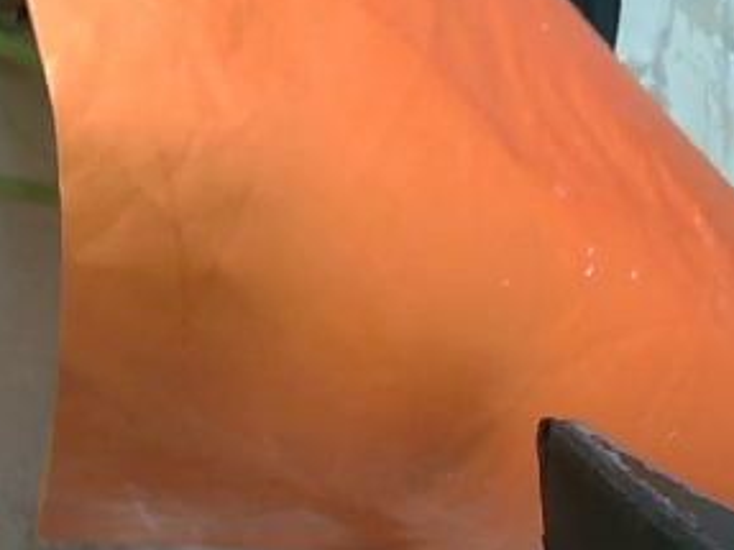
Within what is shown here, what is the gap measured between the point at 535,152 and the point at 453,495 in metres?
0.068

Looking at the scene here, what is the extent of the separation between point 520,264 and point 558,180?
0.018m

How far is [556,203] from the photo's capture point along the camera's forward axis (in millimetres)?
167

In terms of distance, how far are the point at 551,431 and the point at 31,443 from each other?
132 mm

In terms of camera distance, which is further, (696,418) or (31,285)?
(31,285)

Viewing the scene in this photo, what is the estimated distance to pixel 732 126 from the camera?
399mm

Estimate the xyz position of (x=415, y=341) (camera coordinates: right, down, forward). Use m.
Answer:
(0.007, 0.010, 0.158)

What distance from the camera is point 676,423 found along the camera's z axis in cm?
20.4

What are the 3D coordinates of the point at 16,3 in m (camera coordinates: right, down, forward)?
(-0.088, -0.068, 0.244)

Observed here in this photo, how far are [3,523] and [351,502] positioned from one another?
3.38 inches

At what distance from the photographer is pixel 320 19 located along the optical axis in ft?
0.439

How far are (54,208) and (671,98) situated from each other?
24.3 cm

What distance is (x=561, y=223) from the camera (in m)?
0.167

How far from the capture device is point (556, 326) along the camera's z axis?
0.562ft

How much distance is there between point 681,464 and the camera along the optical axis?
0.212 meters

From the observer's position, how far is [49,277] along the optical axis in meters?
0.241

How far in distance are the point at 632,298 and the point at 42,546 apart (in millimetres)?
139

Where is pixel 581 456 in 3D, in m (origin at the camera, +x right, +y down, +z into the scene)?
(0.028, 0.024, 0.134)

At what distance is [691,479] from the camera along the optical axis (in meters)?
0.218
